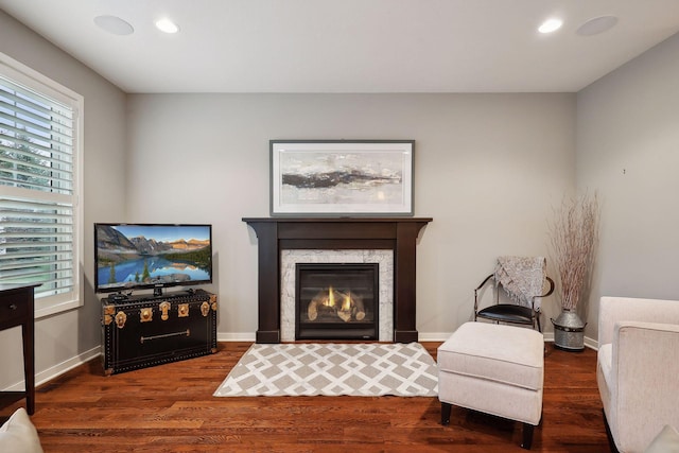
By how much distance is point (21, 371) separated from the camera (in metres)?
2.32

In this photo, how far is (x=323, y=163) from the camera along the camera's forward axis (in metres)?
3.35

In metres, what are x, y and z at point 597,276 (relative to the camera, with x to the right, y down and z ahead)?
(2.54, 0.49, 3.12)

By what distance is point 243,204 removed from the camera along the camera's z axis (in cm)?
339

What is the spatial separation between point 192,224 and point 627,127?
13.6ft

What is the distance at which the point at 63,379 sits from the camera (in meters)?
2.52

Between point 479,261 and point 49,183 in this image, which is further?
point 479,261

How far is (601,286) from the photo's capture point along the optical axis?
308cm

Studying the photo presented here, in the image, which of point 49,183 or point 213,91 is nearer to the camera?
point 49,183

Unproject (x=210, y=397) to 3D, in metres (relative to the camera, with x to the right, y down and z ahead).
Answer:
(-0.92, 1.22, 2.25)

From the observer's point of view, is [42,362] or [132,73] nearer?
[42,362]

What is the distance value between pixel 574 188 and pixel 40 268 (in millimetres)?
4972

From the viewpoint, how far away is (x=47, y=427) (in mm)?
1927

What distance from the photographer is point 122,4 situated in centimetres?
206

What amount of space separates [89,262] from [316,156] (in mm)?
2358

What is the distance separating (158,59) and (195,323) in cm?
235

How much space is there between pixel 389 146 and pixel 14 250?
10.6 ft

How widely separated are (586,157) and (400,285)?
232 centimetres

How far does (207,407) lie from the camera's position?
212 cm

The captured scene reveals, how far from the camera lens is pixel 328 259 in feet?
11.0

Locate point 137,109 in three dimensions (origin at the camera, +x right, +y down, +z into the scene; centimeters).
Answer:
(-216, -124, 338)
